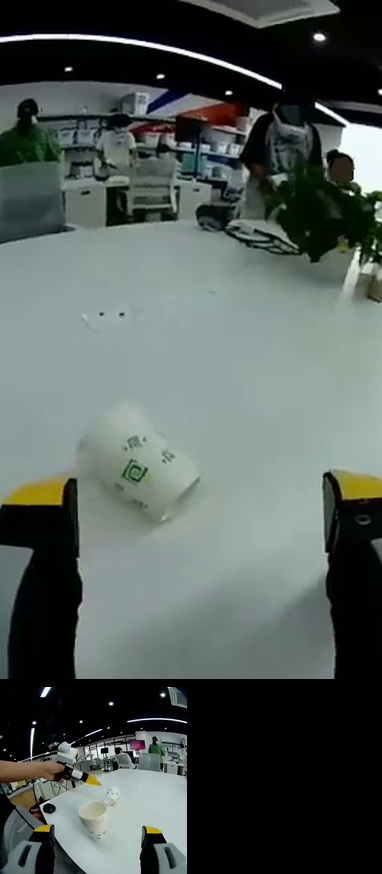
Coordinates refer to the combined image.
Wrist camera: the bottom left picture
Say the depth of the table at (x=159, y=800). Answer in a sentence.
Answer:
It's 0.318m away.
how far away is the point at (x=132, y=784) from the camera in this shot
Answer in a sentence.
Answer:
It's 0.566m away.
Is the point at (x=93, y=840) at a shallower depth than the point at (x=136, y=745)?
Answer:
yes
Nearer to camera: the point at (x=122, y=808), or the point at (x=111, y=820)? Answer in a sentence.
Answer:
It looks like the point at (x=111, y=820) is nearer.
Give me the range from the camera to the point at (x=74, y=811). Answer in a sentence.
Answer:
I'd say 0.374m.
